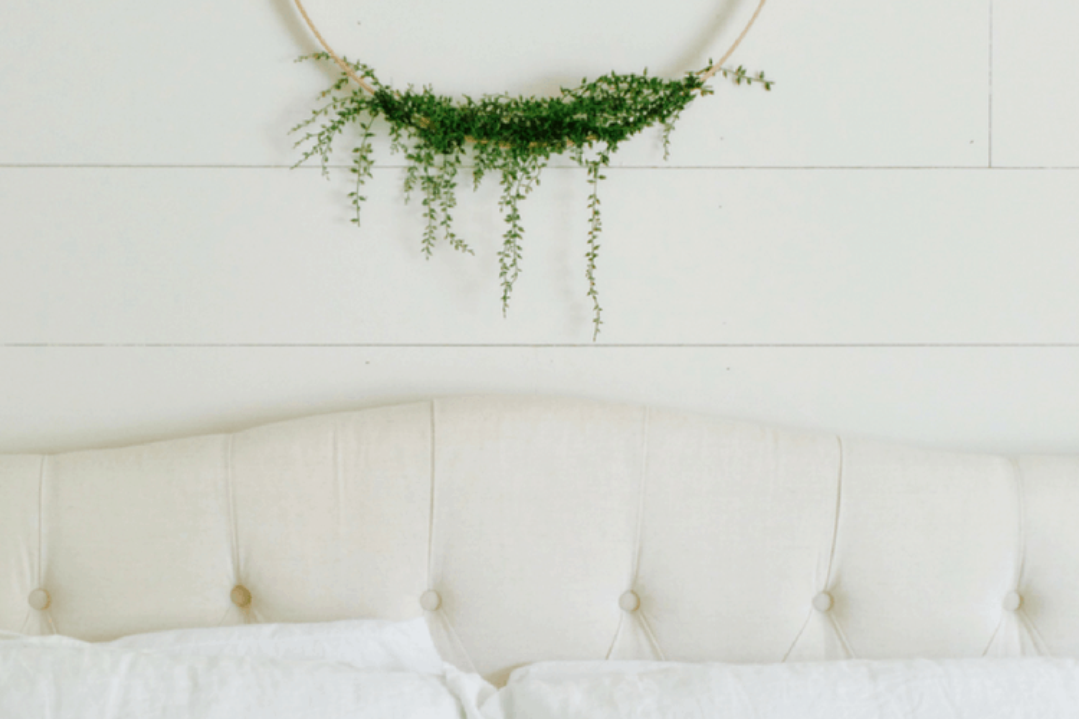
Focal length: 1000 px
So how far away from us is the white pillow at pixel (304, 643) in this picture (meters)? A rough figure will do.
0.94 m.
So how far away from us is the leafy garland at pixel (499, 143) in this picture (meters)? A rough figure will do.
1.02 m.
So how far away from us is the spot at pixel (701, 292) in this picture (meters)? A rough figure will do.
1.07 m.
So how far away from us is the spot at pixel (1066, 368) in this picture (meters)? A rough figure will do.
1.09 m.
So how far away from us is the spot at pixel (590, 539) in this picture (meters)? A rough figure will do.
1.00 m.
